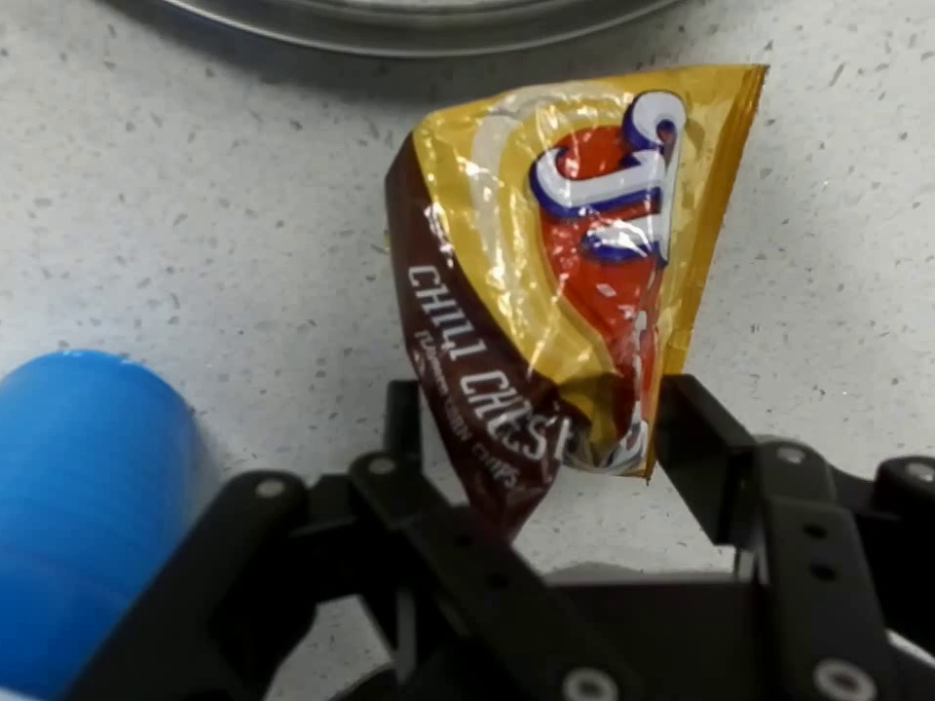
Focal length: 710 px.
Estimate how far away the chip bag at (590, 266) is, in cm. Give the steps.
Real span ~ 7.8 cm
Edges: (567, 82), (616, 473)
Span in the image = sqrt((616 - 567)**2 + (473 - 82)**2) = 394 px
Depth = focal length * real span / span in the image = 710 * 7.8 / 394 = 14.1 cm
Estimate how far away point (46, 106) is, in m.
0.171
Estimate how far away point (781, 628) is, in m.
0.078
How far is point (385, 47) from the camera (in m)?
0.166
